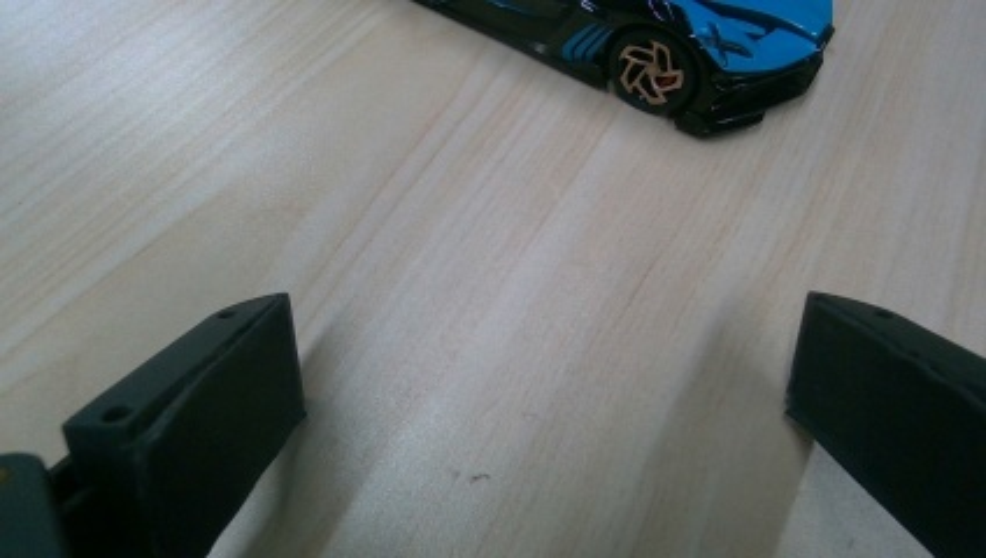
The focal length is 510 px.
Input: How far should the jaws open to grab the wheel at (652, 66)? Reply in plain English.
Output: That'd be about 2.2 cm.
